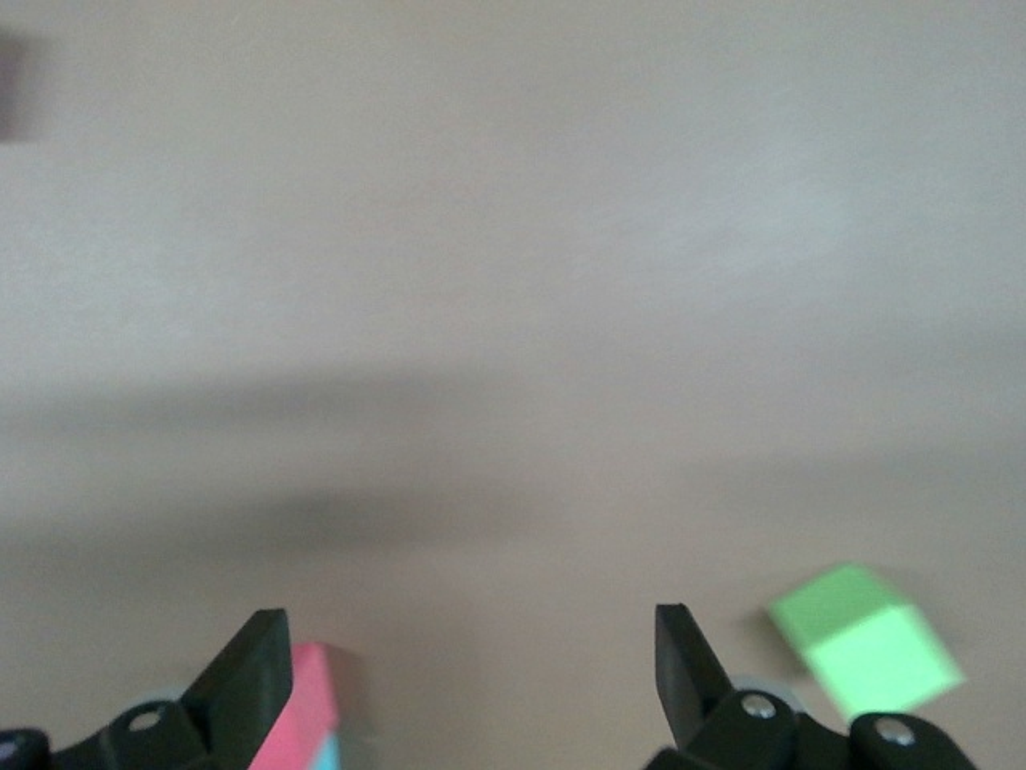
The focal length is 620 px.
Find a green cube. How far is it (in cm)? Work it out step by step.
Location: (868, 645)
Edge pixels: (818, 677), (914, 608)
Size in the image = sqrt((914 - 818)^2 + (677 - 608)^2) = 118 px
Physical size ≈ 6.7 cm
Depth = focal length * physical size / size in the image = 620 * 6.7 / 118 = 35.2 cm
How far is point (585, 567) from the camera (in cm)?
41.0
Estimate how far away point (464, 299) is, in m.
0.388
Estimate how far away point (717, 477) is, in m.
0.399
